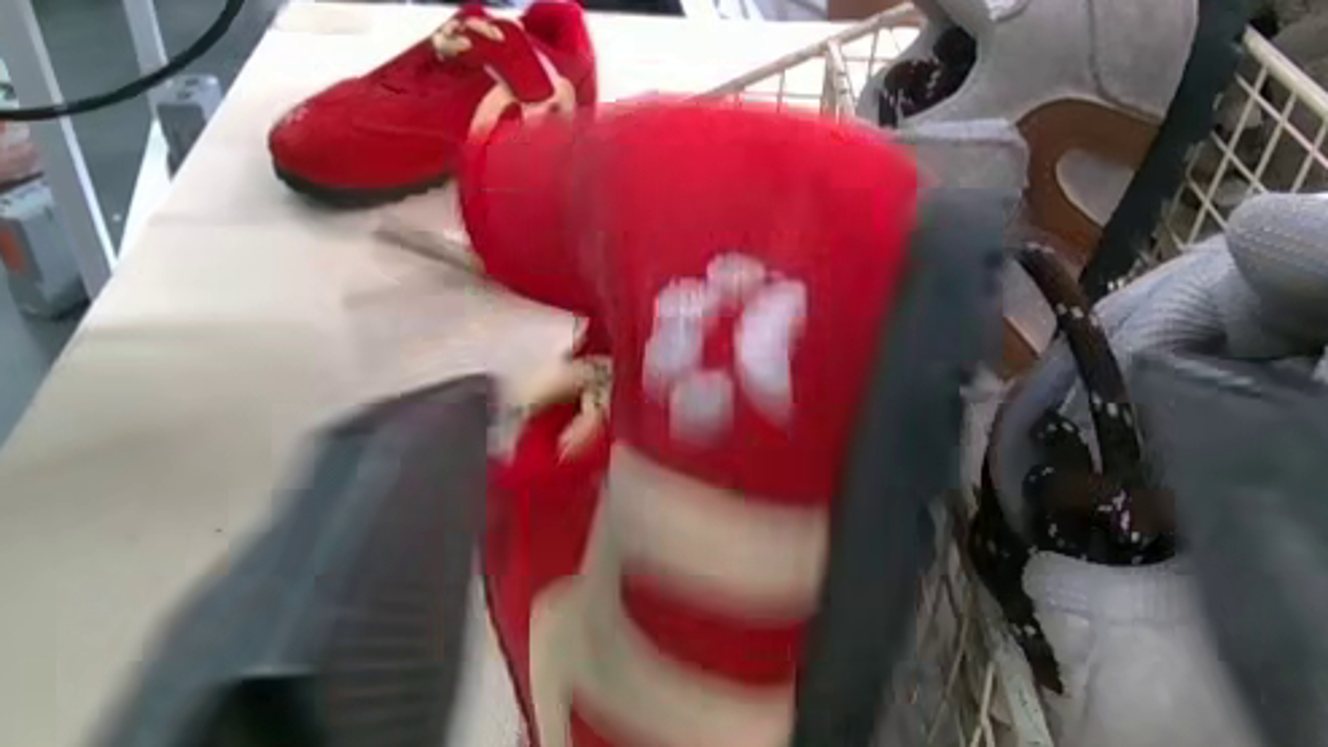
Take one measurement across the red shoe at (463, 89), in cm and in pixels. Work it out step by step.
Real span ≈ 16.2 cm
Edge pixels: (285, 180), (584, 28)
Apparent span = √((584 − 285)² + (180 − 28)²) = 335 px
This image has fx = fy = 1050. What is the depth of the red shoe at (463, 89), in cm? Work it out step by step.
Depth = focal length × real span / apparent span = 1050 × 16.2 / 335 = 50.8 cm
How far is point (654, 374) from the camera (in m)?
0.112
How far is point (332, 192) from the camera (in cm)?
47.3
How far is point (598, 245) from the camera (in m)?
0.119
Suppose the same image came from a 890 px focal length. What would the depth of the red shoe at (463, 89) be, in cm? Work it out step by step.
Depth = focal length × real span / apparent span = 890 × 16.2 / 335 = 43.0 cm
